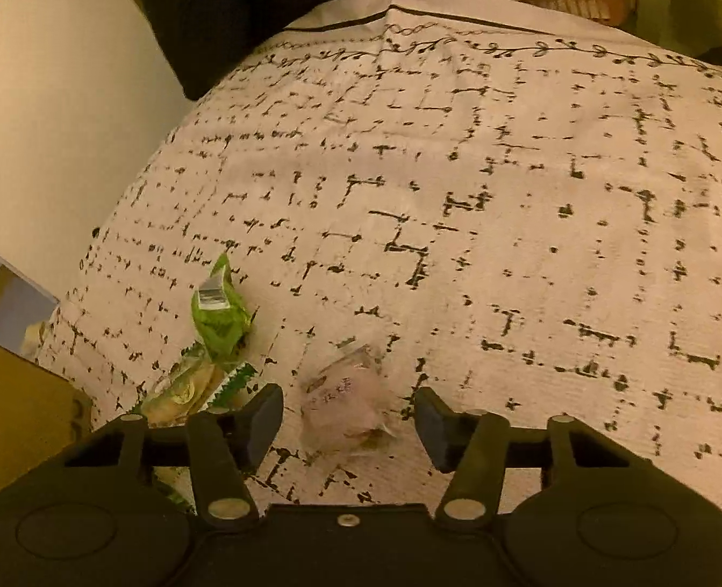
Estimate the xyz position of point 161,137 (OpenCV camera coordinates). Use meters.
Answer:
(-0.691, -0.546, 1.197)

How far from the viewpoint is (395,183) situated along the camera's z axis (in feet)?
0.73

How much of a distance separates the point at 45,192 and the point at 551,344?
51.60 inches

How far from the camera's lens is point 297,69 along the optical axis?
1.113ft

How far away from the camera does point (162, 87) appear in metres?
1.13

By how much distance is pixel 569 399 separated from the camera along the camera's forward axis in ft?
0.44

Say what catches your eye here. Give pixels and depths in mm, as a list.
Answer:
- pale pink wrapped snack (345, 400): 156 mm
- cookie packet (181, 389): 179 mm
- light green packet (219, 314): 203 mm

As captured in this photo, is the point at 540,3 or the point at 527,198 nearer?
the point at 527,198

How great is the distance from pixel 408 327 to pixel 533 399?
0.07 m

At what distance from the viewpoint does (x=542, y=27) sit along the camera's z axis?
0.25 m

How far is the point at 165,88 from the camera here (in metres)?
1.14

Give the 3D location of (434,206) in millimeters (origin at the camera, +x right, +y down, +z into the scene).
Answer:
(39, -46, 206)

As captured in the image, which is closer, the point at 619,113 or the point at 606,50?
the point at 619,113

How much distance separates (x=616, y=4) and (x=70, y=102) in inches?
52.07

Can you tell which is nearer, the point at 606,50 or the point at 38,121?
the point at 606,50

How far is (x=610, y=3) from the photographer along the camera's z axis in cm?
22.1

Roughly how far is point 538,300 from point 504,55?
0.659ft

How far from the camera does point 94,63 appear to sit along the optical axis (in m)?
0.90
